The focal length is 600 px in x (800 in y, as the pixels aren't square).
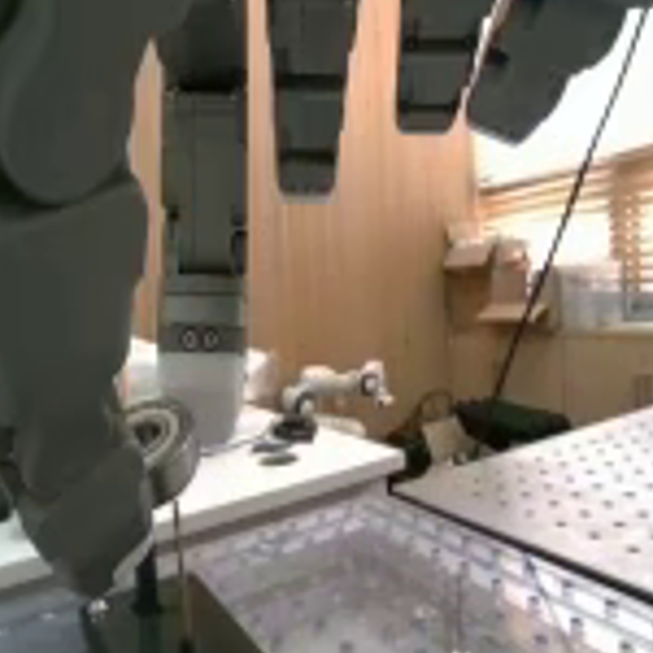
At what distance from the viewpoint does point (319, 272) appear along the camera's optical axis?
304.7 cm

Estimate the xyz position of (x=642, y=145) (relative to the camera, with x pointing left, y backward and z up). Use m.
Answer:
(-1.414, -2.808, 0.612)

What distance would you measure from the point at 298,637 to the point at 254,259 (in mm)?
2564

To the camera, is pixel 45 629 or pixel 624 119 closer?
pixel 45 629

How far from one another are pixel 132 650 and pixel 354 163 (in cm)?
304.7

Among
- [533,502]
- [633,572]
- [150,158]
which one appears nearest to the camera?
[633,572]

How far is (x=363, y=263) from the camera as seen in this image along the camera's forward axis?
10.591 feet

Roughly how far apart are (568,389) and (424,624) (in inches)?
111.40

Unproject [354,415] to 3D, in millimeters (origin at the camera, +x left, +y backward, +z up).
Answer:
(-145, -3192, -358)

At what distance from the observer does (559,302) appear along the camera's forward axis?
294.9 cm

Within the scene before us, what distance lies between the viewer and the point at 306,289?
299.6 cm

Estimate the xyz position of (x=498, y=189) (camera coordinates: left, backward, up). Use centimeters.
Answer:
(-100.1, -360.4, 60.6)

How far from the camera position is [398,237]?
3.378 meters

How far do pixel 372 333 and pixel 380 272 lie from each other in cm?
25.8

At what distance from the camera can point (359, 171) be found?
10.599 ft

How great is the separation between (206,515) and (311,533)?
31.7 cm

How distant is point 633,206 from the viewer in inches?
111.92

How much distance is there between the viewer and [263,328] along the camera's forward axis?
2.831 m

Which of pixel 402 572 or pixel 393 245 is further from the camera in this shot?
pixel 393 245

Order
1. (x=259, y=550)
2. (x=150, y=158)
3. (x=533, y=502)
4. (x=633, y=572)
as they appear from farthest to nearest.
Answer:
(x=150, y=158), (x=533, y=502), (x=259, y=550), (x=633, y=572)

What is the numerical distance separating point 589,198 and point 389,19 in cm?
129.9

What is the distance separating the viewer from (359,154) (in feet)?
10.613

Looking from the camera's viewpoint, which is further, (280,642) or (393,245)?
(393,245)
